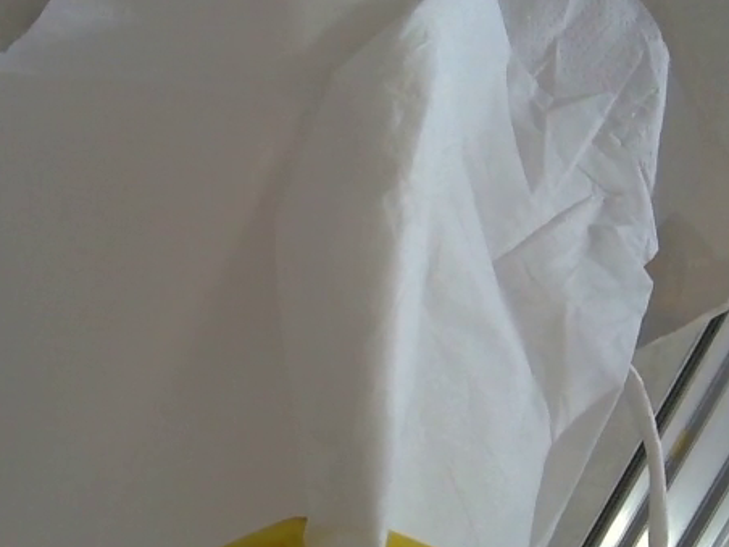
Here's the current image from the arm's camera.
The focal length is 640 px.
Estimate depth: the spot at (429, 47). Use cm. 10 cm
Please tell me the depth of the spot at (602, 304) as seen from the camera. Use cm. 15 cm
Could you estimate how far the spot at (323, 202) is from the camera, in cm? 9 cm
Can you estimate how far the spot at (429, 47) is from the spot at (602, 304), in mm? 76 mm
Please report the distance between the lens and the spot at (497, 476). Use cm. 12 cm
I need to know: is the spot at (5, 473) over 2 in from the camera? Yes
